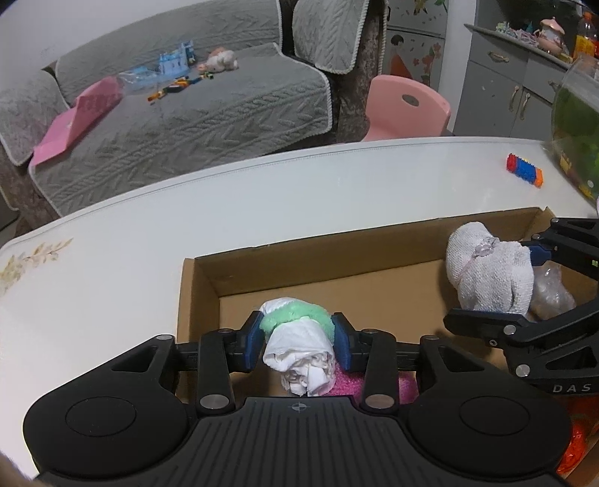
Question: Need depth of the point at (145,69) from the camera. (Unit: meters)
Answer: Estimated at 0.899 meters.

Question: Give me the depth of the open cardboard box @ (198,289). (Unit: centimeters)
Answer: 16.3 centimeters or so.

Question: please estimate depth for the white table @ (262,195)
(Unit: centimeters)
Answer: Maybe 28.2 centimeters.

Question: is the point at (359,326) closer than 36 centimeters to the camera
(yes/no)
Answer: Yes.

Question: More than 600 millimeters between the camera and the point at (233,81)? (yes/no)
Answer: Yes.

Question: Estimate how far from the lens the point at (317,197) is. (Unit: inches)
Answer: About 10.9 inches.

